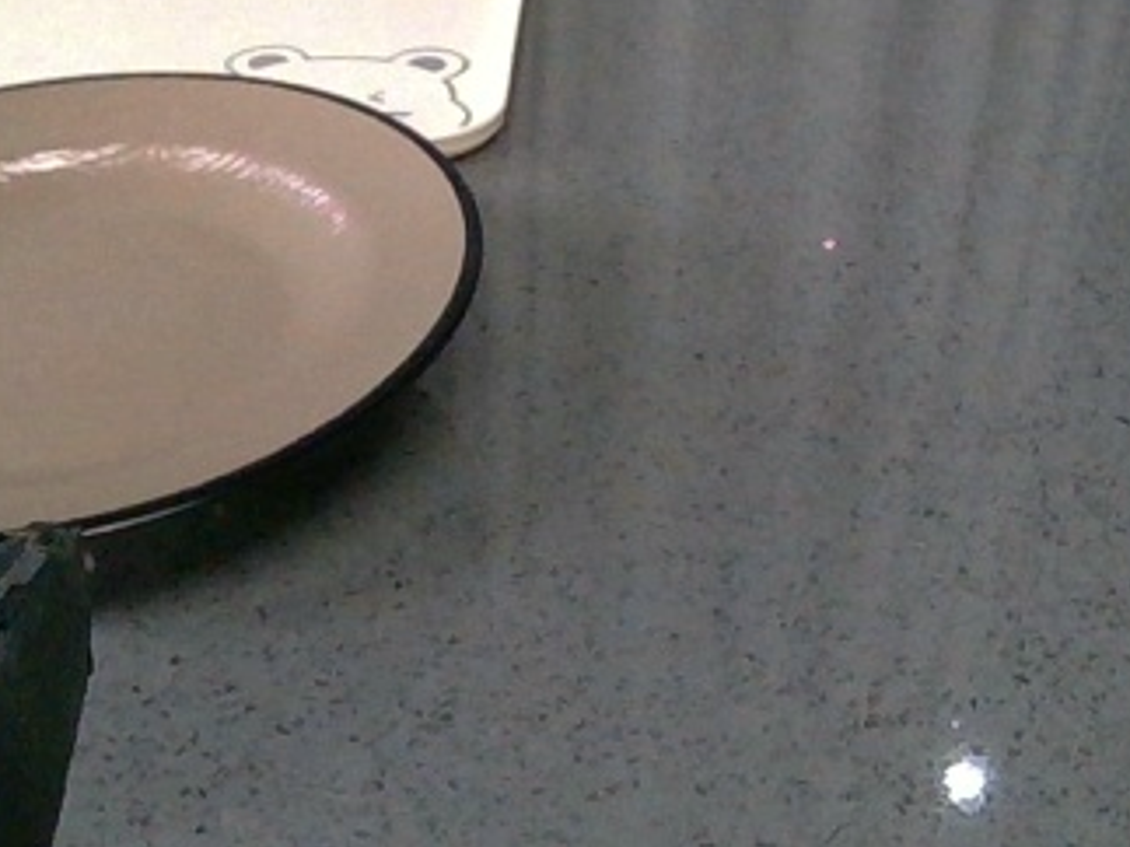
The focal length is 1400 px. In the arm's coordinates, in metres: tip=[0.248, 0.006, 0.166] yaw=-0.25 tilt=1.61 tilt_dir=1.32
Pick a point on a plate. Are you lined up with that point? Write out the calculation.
Plate: at (1, 309)
Spot straight below the gripper: below the image
Offset right in the image ≈ -0.158 m
Offset up in the image ≈ 0.262 m
Image right, in the arm's axes = (cos(yaw), sin(yaw)) = (cos(-0.25), sin(-0.25)) = (0.969, -0.247)
Image up, in the arm's axes = (-sin(yaw), cos(yaw)) = (0.247, 0.969)
Move = offset right * image right + offset up * image up = -0.158 * (0.969, -0.247) + 0.262 * (0.247, 0.969) = (-0.088, 0.293) m
New position = tip + move = (0.248, 0.006) + (-0.088, 0.293) = (0.160, 0.299) m
Distance to move = sqrt((-0.088)^2 + 0.293^2) = 0.306 m
Lined up (within 0.02 m)? 0.306 >= 0.02, so no
